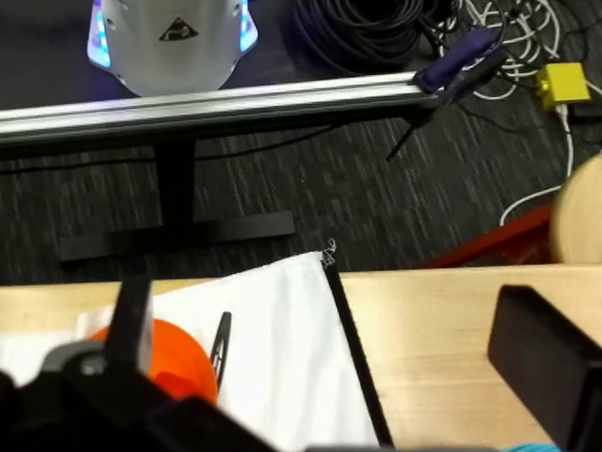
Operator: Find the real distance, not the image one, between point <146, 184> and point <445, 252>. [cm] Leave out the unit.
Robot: 76.8
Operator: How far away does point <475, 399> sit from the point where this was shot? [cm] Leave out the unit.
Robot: 56.1
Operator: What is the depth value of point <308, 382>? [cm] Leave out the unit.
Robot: 53.9
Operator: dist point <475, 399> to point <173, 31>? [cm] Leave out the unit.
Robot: 41.4
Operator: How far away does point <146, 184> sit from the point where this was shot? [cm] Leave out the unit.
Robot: 150.7
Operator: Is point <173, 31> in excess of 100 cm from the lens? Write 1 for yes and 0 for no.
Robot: 0
